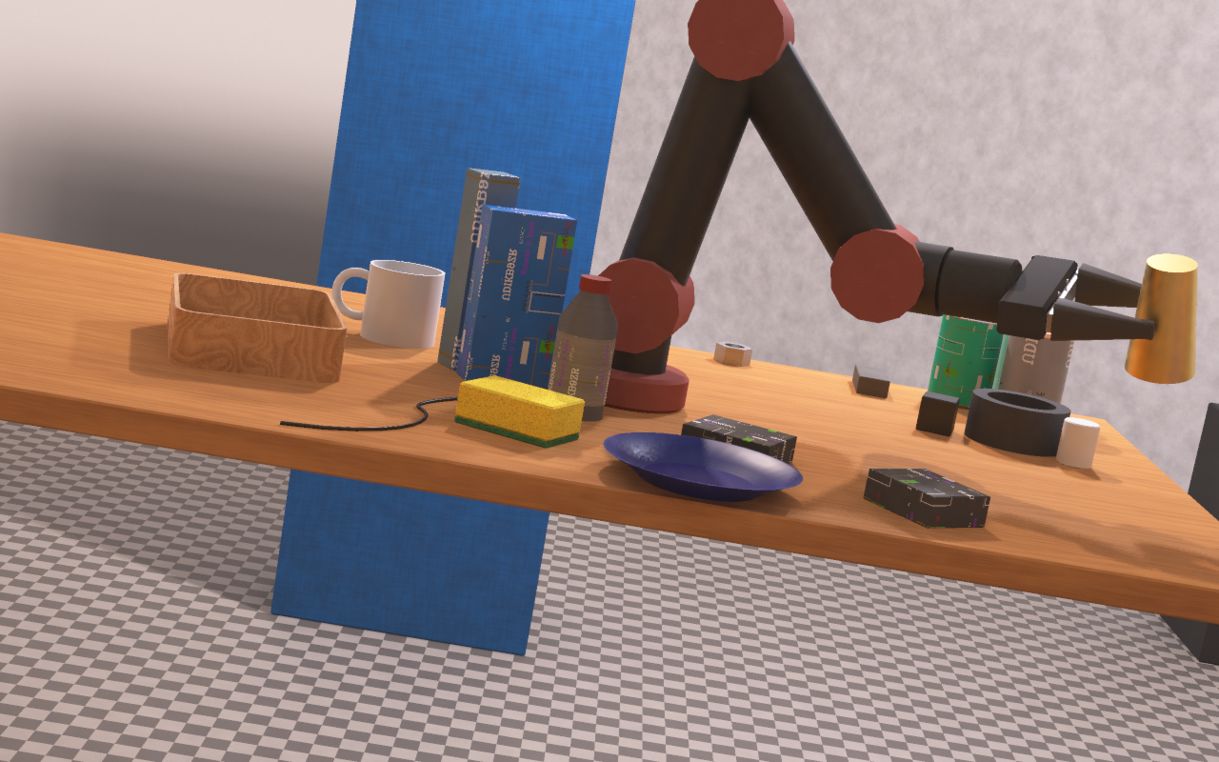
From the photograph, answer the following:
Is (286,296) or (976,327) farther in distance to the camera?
(976,327)

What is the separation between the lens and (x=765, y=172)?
6.571m

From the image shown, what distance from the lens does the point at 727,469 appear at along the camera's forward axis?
67.74 inches

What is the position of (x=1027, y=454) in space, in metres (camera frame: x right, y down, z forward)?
(0.447, 0.079, 2.048)

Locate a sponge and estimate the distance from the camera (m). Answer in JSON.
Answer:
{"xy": [519, 411], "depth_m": 1.714}

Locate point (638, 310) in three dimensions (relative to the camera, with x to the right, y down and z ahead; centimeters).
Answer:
(2.9, -7.0, 191.1)

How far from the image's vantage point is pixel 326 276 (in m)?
3.368

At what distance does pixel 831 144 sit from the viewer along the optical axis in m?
1.905

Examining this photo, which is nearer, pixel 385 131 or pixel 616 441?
pixel 616 441

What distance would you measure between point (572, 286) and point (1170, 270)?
1656 millimetres

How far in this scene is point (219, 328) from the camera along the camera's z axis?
5.843ft

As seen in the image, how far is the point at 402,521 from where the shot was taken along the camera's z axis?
3.451 metres

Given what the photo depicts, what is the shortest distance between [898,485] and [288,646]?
1.889 metres

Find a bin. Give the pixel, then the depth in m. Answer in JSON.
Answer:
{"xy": [254, 336], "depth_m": 1.790}

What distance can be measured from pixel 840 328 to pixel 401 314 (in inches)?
174.27

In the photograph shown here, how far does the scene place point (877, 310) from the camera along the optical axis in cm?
193.3

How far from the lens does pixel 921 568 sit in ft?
5.299

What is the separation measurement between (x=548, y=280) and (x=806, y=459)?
32.1cm

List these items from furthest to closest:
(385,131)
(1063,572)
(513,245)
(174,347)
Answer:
1. (385,131)
2. (513,245)
3. (174,347)
4. (1063,572)
